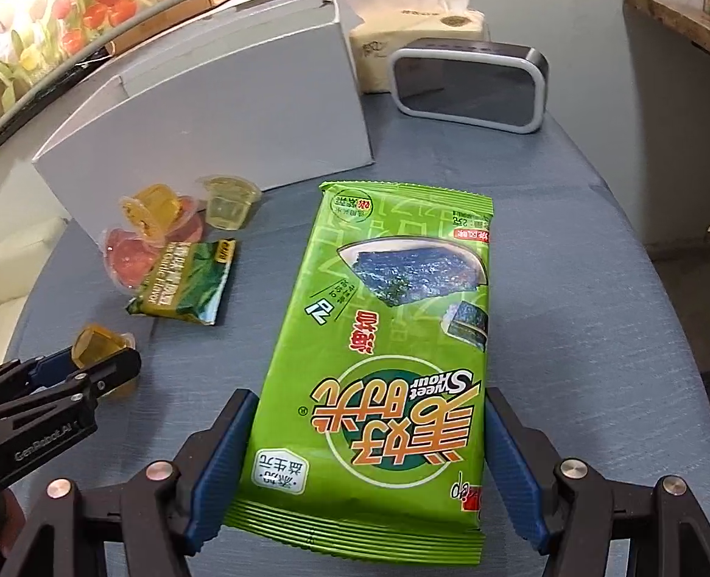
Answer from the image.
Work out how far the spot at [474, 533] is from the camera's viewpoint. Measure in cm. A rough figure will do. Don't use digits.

Nine centimetres.

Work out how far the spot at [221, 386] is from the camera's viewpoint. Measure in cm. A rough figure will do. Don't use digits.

Nineteen centimetres.

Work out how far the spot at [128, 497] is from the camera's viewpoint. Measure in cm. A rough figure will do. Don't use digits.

Six centimetres.

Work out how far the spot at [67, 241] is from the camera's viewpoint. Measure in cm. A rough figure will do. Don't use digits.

Thirty-five centimetres.

